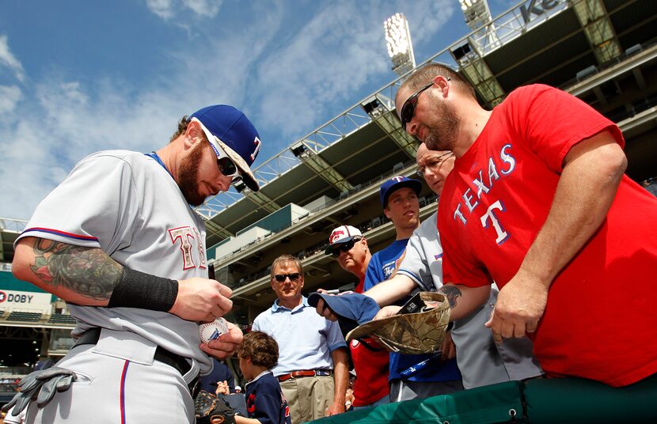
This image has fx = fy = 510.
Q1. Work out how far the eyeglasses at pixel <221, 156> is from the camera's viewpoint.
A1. 54.6in.

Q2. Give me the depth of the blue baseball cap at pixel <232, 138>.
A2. 57.3in.

